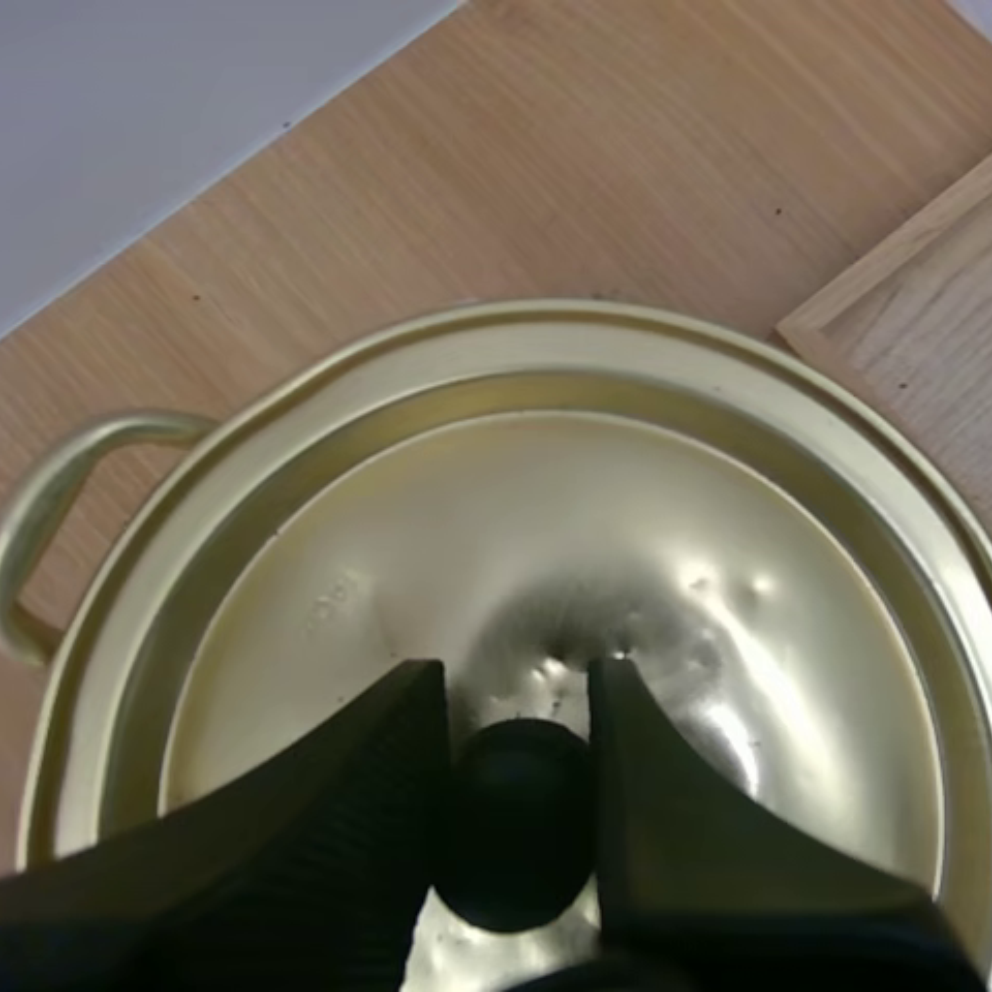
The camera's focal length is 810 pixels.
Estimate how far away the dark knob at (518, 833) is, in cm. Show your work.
Actual size ≈ 3.0 cm
Edge pixels: (506, 932), (532, 719)
Apparent size = √((532 − 506)² + (932 − 719)²) = 215 px
Distance from the camera = focal length × actual size ÷ apparent size = 810 × 3.0 ÷ 215 = 11.3 cm
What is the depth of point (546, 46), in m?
0.246
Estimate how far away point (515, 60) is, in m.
0.246
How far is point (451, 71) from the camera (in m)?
0.245
